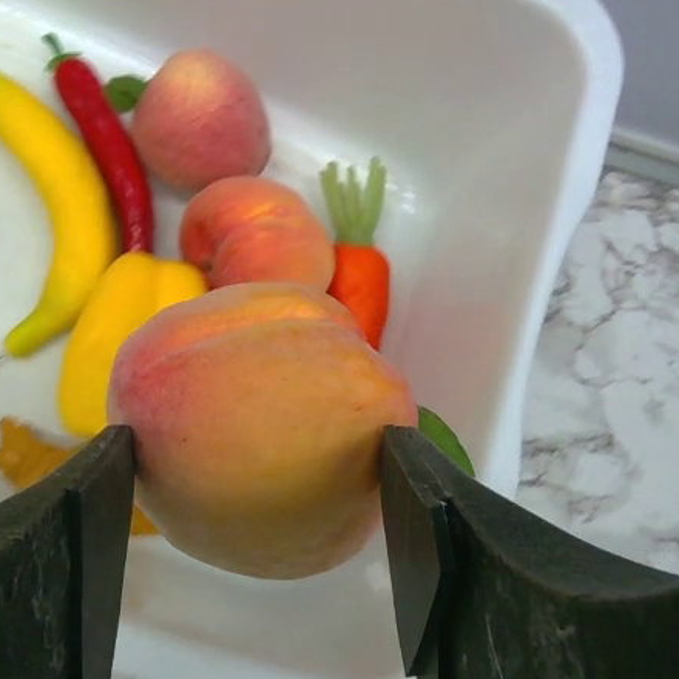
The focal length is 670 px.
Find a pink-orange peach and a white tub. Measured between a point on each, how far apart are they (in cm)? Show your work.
Pink-orange peach: pixel (253, 236), depth ≈ 31.2 cm
White tub: pixel (440, 74), depth ≈ 33.9 cm
Offset in the image plane ≈ 12.8 cm
Depth offset = 33.9 - 31.2 = 2.7 cm
Straight-line distance = sqrt(offset in the image plane^2 + depth offset^2) = sqrt(12.8^2 + 2.7^2) = 13.1 cm
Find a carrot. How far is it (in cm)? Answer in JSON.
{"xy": [358, 286], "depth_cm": 35.1}
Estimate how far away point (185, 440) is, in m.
0.137
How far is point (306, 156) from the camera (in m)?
0.404
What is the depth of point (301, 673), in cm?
21.3
